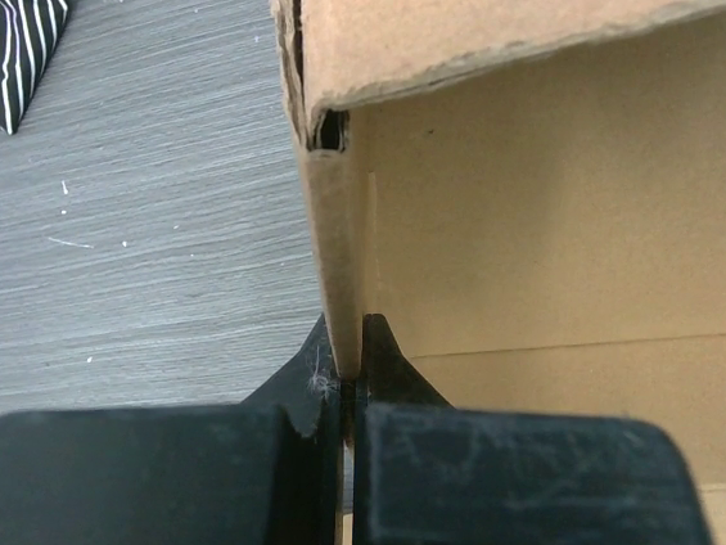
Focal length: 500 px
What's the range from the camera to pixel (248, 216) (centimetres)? 29.5 cm
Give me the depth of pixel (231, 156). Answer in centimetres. 30.6 cm
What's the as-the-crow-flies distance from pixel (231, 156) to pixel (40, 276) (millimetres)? 149 mm
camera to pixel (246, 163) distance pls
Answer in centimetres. 30.3 cm
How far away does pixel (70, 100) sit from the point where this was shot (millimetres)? 346 mm
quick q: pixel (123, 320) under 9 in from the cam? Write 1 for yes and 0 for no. 0
